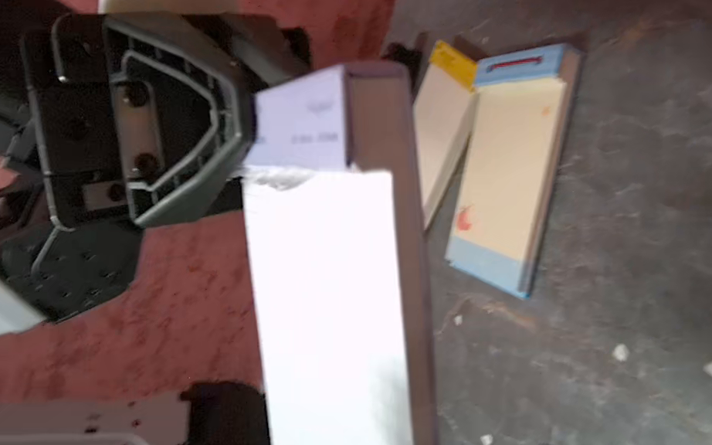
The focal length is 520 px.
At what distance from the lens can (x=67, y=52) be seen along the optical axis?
0.174m

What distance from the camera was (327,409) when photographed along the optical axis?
13.8cm

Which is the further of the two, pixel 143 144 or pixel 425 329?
pixel 143 144

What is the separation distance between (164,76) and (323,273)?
0.303 feet

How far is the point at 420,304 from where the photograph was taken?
96 mm

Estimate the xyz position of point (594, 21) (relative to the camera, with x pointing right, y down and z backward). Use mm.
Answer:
(148, -117, -303)

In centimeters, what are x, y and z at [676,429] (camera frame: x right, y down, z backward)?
(13.9, 8.3, -21.7)

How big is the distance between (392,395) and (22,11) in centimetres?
22.8

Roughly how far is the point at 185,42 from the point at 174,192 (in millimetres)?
43

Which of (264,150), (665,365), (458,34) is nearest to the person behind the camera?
(264,150)

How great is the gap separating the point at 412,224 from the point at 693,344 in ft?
0.618

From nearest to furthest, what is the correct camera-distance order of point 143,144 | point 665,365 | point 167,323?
point 143,144 < point 665,365 < point 167,323

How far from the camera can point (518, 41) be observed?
0.373 metres

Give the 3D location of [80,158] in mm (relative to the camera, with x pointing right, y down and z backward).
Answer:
(-92, -21, -186)

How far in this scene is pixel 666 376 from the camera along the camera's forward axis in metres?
0.224

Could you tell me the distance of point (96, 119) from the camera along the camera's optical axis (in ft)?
0.612

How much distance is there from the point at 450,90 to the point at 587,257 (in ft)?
0.650

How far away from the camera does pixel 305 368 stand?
0.486ft

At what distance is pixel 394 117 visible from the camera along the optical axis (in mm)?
92

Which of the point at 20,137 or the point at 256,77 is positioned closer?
the point at 256,77

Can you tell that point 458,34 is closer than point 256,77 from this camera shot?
No

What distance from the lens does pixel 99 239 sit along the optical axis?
0.889 feet

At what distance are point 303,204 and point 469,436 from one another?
0.273m
